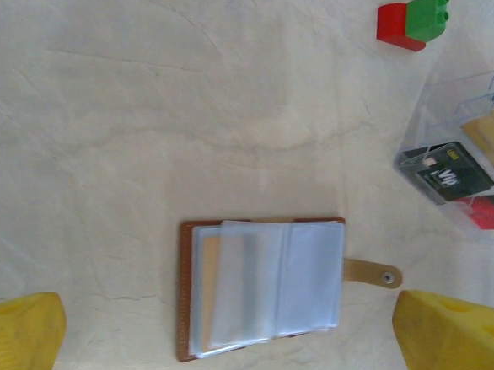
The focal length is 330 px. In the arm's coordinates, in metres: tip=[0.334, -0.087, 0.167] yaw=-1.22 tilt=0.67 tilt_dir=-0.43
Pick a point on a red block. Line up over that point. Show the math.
Red block: pixel (390, 31)
Going straight down, the gripper lands at: (120, 238)
Offset right in the picture ~ 0.251 m
Offset up in the picture ~ 0.184 m
Picture right, in the arm's axes = (cos(yaw), sin(yaw)) = (cos(-1.22), sin(-1.22)) = (0.344, -0.939)
Picture up, in the arm's axes = (-sin(yaw), cos(yaw)) = (0.939, 0.344)
Move = offset right * picture right + offset up * picture up = 0.251 * (0.344, -0.939) + 0.184 * (0.939, 0.344) = (0.259, -0.172) m
New position = tip + move = (0.334, -0.087) + (0.259, -0.172) = (0.593, -0.259) m
Length of the move = sqrt(0.259**2 + (-0.172)**2) = 0.311 m
Lined up to begin with (within 0.02 m)? 0.311 >= 0.02, so no
